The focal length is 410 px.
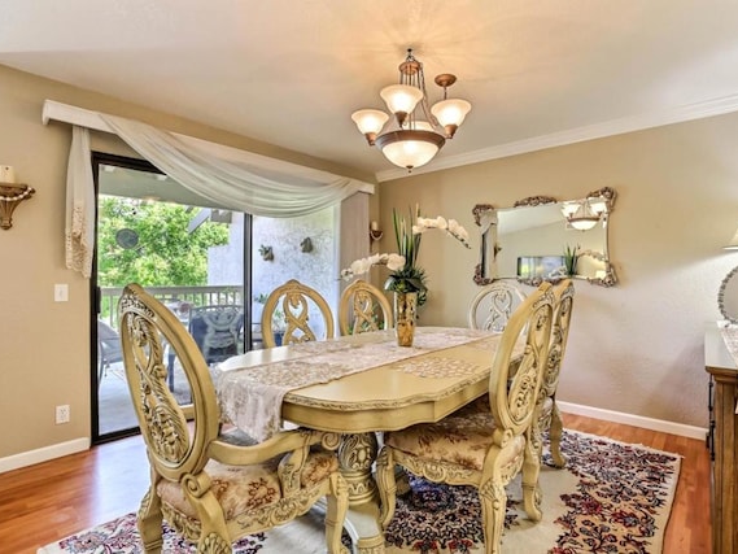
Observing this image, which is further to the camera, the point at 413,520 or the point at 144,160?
the point at 144,160

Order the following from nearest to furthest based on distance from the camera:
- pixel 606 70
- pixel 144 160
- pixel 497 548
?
pixel 497 548 → pixel 606 70 → pixel 144 160

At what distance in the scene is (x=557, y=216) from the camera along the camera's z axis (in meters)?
3.47

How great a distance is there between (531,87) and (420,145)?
1083mm

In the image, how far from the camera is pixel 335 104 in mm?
2912

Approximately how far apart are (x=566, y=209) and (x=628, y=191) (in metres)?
0.47

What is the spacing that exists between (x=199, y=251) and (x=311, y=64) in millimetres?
1891

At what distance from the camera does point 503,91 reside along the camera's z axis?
2668 millimetres

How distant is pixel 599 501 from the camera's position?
2017 mm

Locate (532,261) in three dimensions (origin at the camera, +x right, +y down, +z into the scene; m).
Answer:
(1.48, -0.14, 3.63)

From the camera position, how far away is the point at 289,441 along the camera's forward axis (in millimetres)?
1300

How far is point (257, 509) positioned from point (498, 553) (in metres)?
0.87

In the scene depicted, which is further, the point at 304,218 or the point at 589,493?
the point at 304,218

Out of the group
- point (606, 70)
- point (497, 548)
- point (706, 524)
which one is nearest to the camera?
point (497, 548)

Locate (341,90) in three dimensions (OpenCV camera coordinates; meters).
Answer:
(-0.18, -1.23, 2.69)

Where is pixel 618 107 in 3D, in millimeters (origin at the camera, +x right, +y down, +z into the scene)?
(1804, -1230, 2884)

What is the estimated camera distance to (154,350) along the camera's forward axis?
118 cm

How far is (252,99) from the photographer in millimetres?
2862

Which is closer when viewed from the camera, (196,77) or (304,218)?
(196,77)

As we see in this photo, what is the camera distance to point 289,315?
2.47 meters

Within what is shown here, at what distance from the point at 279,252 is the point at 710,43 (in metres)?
3.61

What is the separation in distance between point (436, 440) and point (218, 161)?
8.83ft

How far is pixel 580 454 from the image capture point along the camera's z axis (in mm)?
2564
